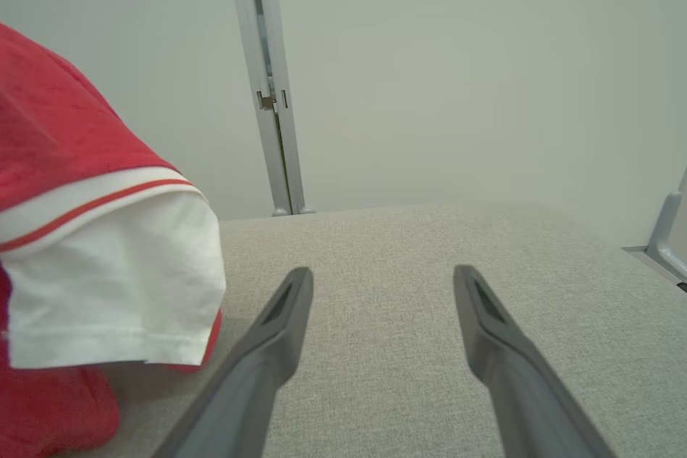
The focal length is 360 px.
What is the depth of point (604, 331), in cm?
29.0
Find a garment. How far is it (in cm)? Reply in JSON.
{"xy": [31, 149], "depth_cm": 15.2}
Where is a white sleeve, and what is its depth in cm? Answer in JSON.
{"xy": [156, 254], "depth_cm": 19.1}
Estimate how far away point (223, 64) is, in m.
0.702
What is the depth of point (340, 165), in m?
0.825
